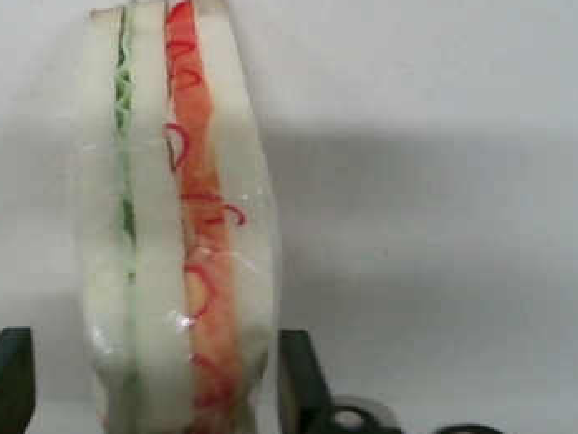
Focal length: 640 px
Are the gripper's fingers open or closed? The fingers are apart, with the sandwich between them.
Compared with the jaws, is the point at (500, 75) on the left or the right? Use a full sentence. Relative to my fingers, the point at (500, 75) is on my right.
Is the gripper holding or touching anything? The wrapped sandwich is between the gripper's fingers, though it isn't clear whether they are gripping it firmly.
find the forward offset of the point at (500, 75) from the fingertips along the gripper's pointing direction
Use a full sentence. In the gripper's forward direction, the gap from the tips to the point at (500, 75) measures 7.8 cm.
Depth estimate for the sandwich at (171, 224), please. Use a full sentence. The camera is separated from the sandwich at (171, 224) by 15.2 cm.
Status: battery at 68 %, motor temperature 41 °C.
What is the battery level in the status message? 68 %
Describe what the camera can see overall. A wrapped sandwich with white bread, a green layer and a reddish-orange filling stands out against a plain, pale surface. Dark gripper parts show along the bottom edge, and soft grey shadows fall across the background.
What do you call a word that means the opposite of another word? An antonym
